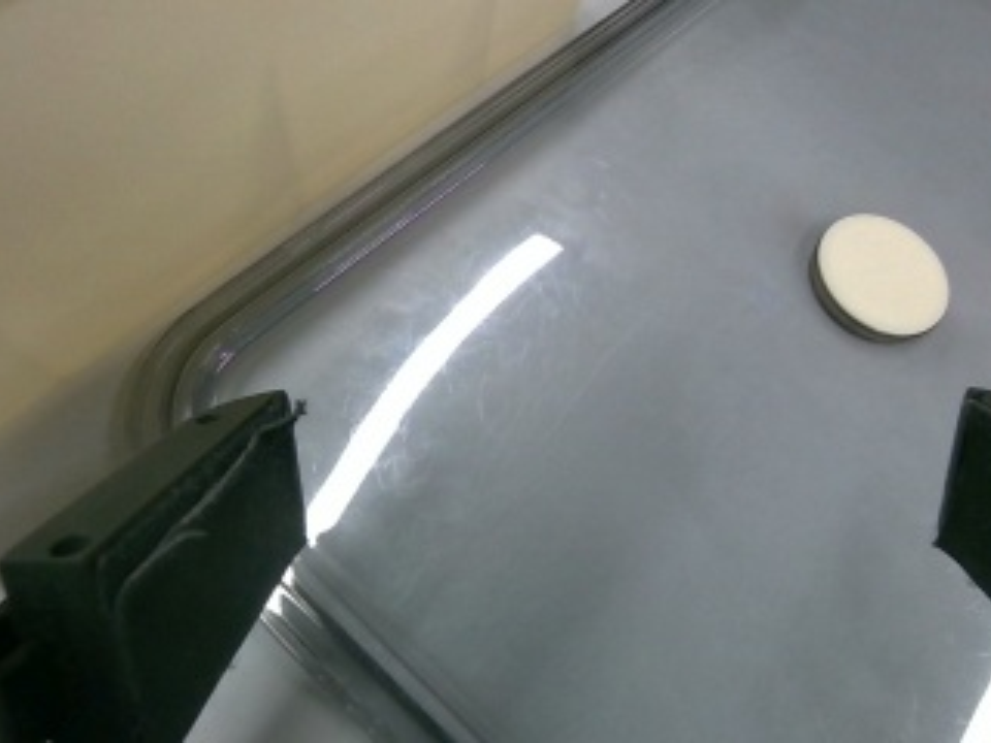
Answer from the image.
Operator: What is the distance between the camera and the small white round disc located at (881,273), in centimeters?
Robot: 17.0 cm
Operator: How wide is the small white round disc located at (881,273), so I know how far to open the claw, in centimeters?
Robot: 3.5 cm
